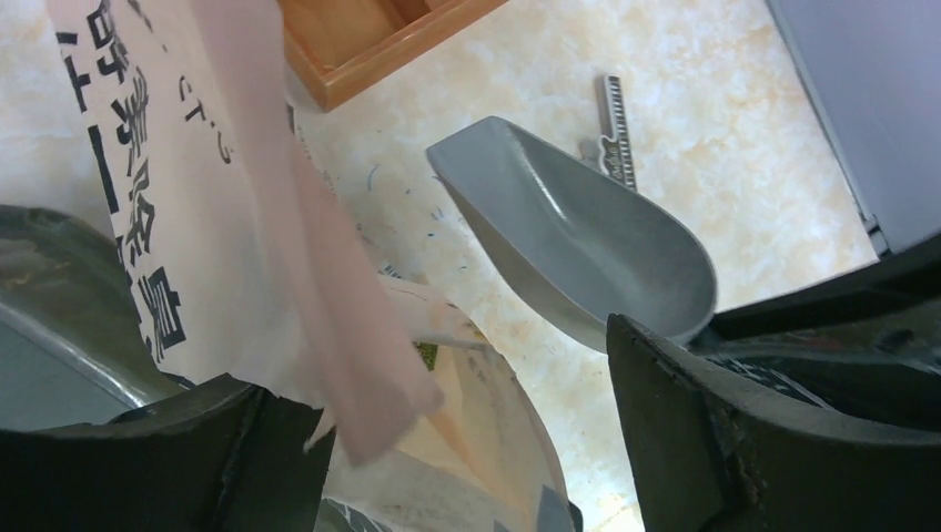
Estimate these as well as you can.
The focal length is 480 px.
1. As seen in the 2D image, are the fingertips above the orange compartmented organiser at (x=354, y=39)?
No
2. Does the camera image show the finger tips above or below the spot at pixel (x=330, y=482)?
Above
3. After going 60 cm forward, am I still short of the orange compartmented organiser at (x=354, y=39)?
No
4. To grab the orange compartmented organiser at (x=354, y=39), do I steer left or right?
left
